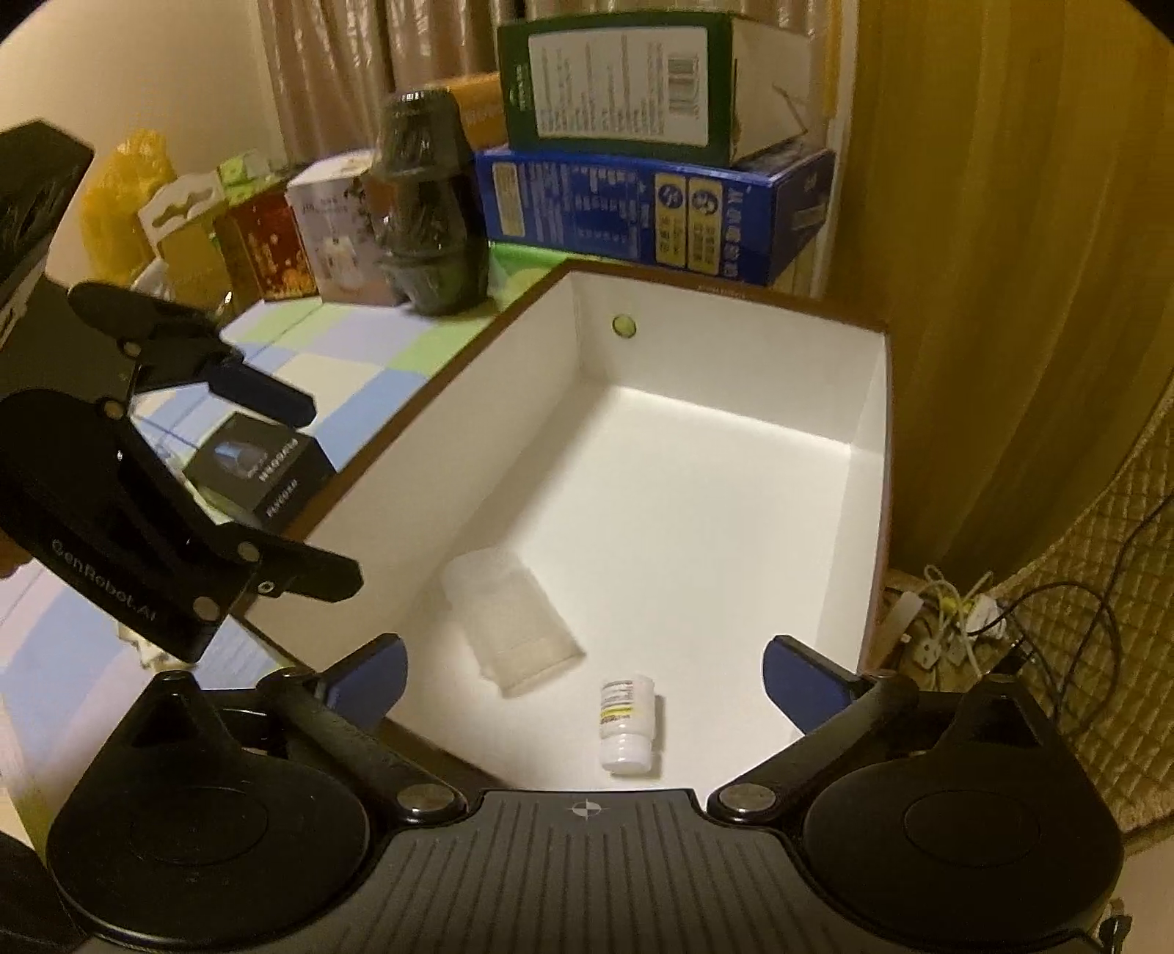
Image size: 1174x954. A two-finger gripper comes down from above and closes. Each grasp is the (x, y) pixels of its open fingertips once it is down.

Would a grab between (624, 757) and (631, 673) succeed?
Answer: No

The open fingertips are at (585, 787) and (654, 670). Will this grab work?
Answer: Yes

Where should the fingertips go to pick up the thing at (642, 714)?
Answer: [[582, 732], [673, 732]]

